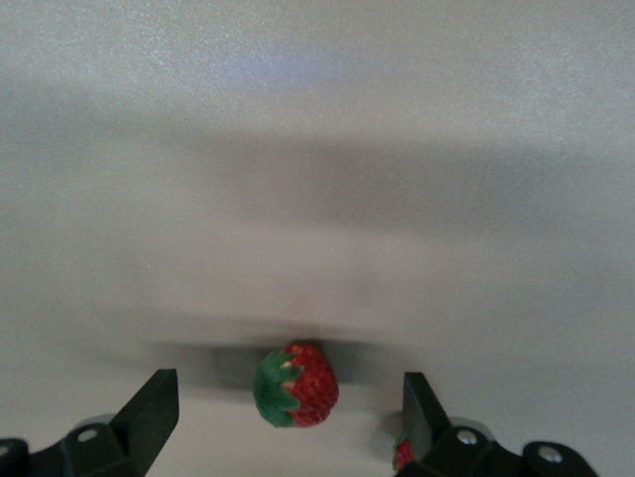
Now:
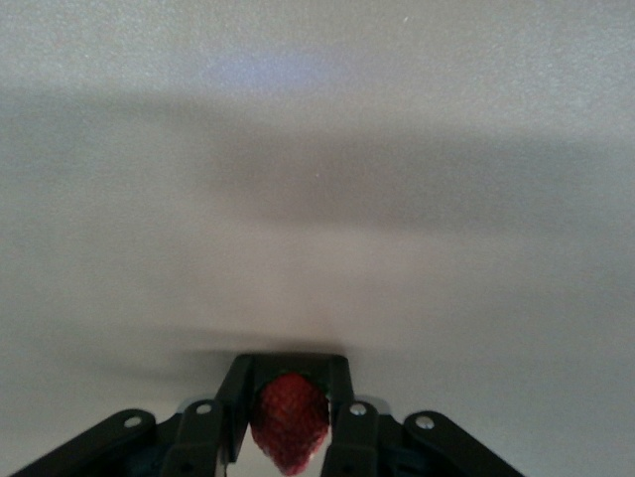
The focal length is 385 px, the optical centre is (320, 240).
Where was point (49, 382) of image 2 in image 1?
[212, 421]
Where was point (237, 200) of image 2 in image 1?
[406, 277]
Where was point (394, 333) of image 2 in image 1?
[518, 386]
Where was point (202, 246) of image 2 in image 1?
[369, 313]
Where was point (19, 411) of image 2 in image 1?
[181, 444]
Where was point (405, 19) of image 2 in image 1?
[568, 141]
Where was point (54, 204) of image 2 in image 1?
[248, 276]
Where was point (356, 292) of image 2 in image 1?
[492, 353]
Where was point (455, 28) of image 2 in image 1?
[609, 149]
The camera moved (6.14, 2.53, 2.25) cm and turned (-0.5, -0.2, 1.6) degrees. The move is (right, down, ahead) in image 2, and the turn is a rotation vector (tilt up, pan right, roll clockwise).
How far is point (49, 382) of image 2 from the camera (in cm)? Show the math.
Match in image 1: (212, 421)
Lens distortion: small
Corrected for the turn = (212, 421) rotated by (0.5, 0.2, -1.6) degrees = (219, 420)
Disparity in x = 219 - 49 = 170 px
Pixels from centre = 219 - 320 = -101 px
Depth = (focal length · move right - pixels from centre · move ahead) / disparity = (385 · 6.14 - (-101) · 2.25) / 170 = (2363.9 - (-227.25)) / 170 = 2591.15 / 170 = 15.2 cm
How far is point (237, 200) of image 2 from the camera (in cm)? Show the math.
Match in image 1: (406, 277)
Lens distortion: small
Corrected for the turn = (406, 277) rotated by (0.5, 0.2, -1.6) degrees = (408, 271)
Disparity in x = 408 - 237 = 171 px
Pixels from centre = 408 - 320 = 88 px
Depth = (focal length · move right - pixels from centre · move ahead) / disparity = (385 · 6.14 - 88 · 2.25) / 171 = (2363.9 - 198) / 171 = 2165.9 / 171 = 12.7 cm
